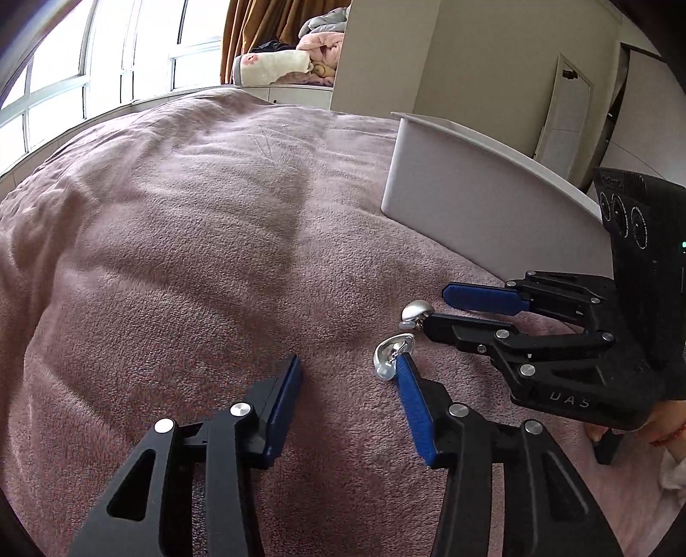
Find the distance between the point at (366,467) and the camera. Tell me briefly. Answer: 9.2cm.
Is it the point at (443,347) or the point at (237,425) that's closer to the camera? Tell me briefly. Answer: The point at (237,425), by the look of it.
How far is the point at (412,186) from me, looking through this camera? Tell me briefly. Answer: Approximately 20.3cm.
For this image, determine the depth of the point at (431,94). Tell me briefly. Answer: Approximately 95.2cm.
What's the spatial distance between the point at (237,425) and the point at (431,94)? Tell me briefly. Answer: Just about 142.2cm.
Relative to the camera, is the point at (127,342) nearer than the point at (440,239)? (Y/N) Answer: Y
